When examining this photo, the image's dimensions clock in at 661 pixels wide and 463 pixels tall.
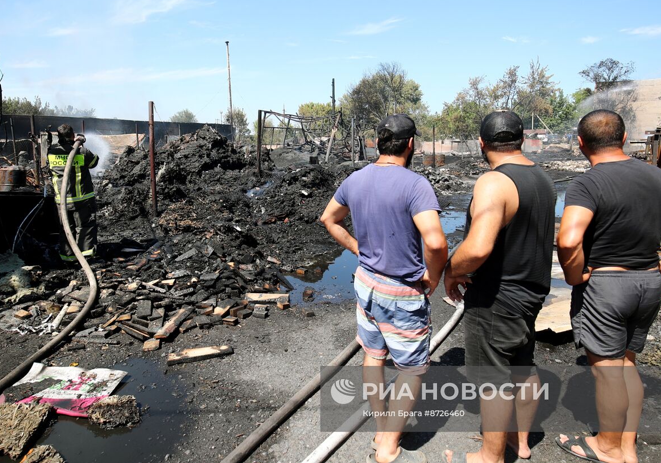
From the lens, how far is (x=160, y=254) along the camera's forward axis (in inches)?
263

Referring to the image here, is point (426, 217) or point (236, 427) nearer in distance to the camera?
point (426, 217)

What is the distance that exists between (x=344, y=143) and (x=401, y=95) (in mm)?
32148

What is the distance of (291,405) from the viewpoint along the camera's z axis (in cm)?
311

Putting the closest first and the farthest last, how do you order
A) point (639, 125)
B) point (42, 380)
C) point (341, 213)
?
1. point (341, 213)
2. point (42, 380)
3. point (639, 125)

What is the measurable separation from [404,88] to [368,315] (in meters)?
65.2

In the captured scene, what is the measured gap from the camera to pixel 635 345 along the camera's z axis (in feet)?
8.35

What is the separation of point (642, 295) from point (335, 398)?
2144 mm

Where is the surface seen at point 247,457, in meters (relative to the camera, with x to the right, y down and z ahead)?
(-0.52, 1.41, 2.70)

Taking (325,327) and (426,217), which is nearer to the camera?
(426,217)

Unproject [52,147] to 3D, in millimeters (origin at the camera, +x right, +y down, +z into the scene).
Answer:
(-4120, -1247, 6140)

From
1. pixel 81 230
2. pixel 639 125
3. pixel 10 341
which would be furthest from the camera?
pixel 639 125

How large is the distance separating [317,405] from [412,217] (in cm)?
175

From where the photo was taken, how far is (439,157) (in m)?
29.4

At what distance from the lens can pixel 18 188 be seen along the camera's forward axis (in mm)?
7847

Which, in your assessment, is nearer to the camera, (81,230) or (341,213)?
(341,213)

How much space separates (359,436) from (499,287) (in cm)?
142

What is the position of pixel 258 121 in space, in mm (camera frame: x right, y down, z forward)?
(-2513, -3835, 14554)

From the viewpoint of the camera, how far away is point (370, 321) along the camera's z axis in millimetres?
2556

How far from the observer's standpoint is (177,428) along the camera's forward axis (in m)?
3.06

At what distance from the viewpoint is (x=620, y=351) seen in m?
2.46

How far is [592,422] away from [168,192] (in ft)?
34.5

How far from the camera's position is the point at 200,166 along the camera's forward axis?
49.4 feet
